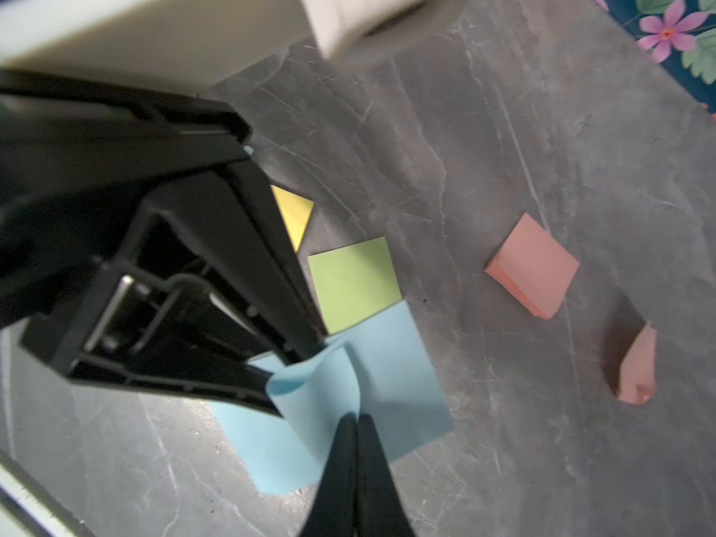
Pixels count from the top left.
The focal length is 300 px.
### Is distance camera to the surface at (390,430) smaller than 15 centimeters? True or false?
True.

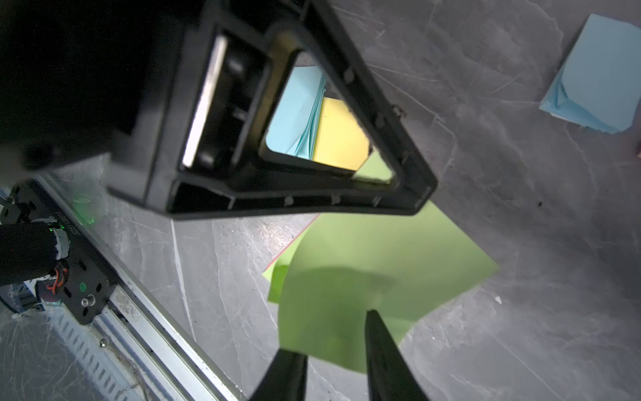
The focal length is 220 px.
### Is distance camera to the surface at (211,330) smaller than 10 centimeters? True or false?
False.

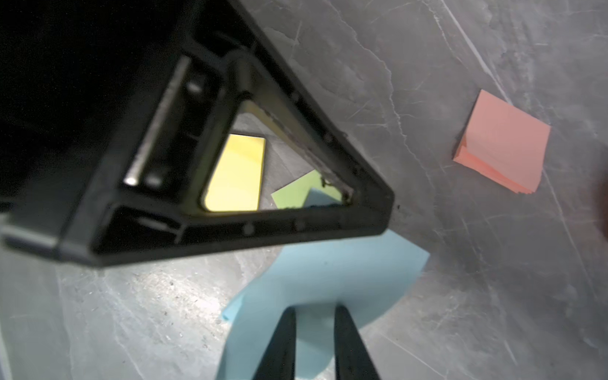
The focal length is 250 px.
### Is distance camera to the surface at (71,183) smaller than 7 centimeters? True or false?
True.

